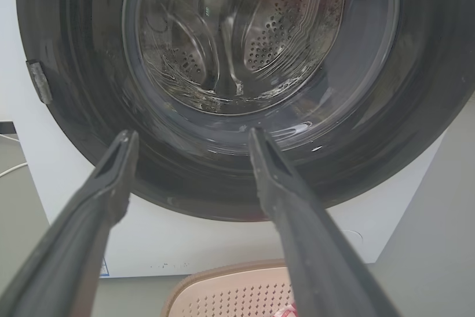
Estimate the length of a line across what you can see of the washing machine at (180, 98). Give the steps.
True size ≈ 55.2 cm
Endpoints: (3, 98), (468, 98)
Size in pixels = 468 - 3 = 465 px
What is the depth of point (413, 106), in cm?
33.3
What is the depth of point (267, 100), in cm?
43.4
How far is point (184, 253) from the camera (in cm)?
52.1
